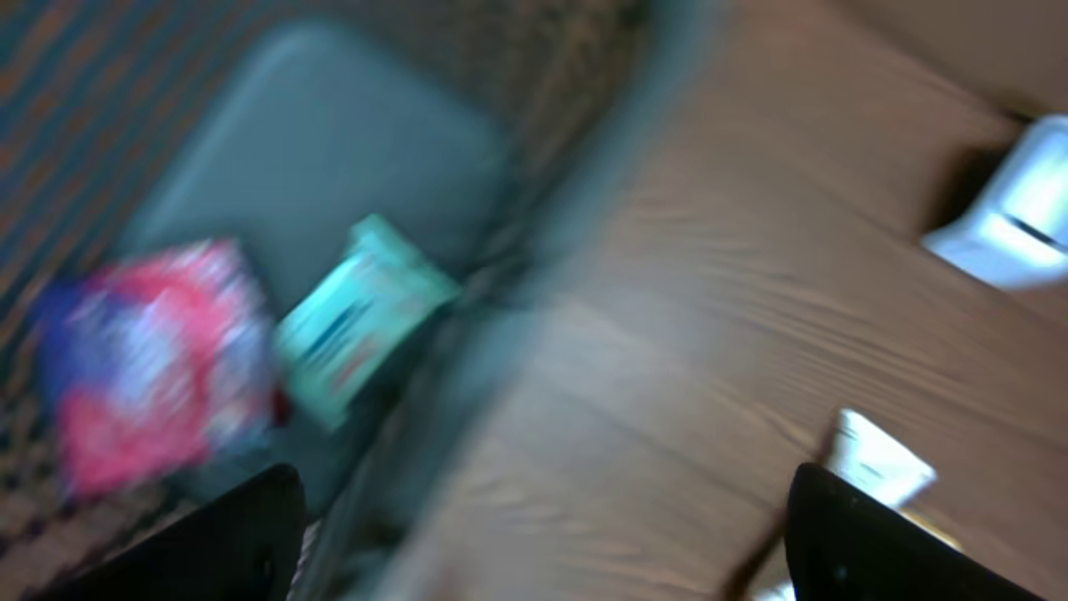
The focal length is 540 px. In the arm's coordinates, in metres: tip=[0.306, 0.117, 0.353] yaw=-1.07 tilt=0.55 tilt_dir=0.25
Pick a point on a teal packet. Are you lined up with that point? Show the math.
Teal packet: at (384, 291)
Spot straight below the gripper: (467, 372)
Gap right in the picture: about -0.064 m
Gap up in the picture: about 0.061 m
Picture right, in the arm's axes = (cos(yaw), sin(yaw)) = (cos(-1.07), sin(-1.07)) = (0.480, -0.877)
Picture up, in the arm's axes = (-sin(yaw), cos(yaw)) = (0.877, 0.480)
Move = gap right * picture right + gap up * picture up = -0.064 * (0.480, -0.877) + 0.061 * (0.877, 0.480) = (0.023, 0.085) m
New position = tip + move = (0.306, 0.117) + (0.023, 0.085) = (0.329, 0.202) m
Length of the move = sqrt(0.023^2 + 0.085^2) = 0.088 m
Lined up (within 0.02 m)? 0.088 >= 0.02, so no
